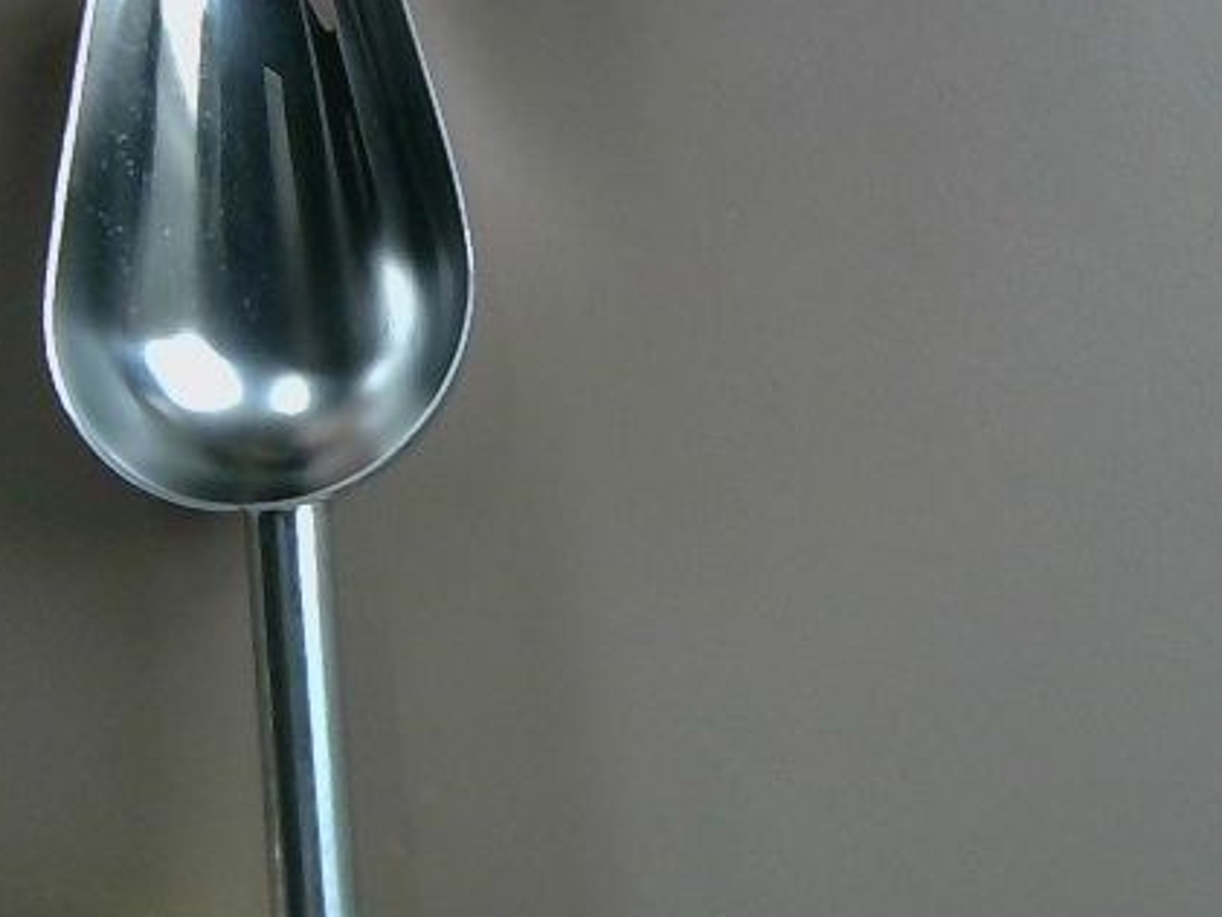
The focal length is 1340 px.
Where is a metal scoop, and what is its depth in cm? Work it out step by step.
Location: (256, 253)
Opposite edges: (58, 394), (409, 436)
Size in the image = √((409 − 58)² + (436 − 394)²) = 354 px
Actual size ≈ 7.8 cm
Distance = focal length × actual size ÷ size in the image = 1340 × 7.8 ÷ 354 = 29.5 cm
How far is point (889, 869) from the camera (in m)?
0.334
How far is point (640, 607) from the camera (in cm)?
33.4
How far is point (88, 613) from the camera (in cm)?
33.9
